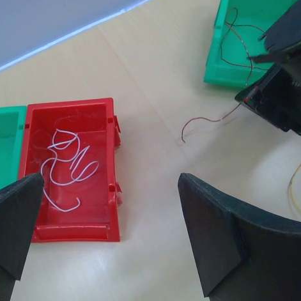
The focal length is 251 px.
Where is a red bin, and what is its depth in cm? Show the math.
Location: (106, 109)
Endpoints: (68, 101), (71, 241)
Apparent span = sqrt((71 - 68)^2 + (241 - 101)^2) = 140 px
Physical span: about 18.0 cm
Distance from the camera = focal length * physical span / apparent span = 251 * 18.0 / 140 = 32.3 cm
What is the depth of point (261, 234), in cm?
6.5
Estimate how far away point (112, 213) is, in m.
0.289
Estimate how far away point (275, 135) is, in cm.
36.6
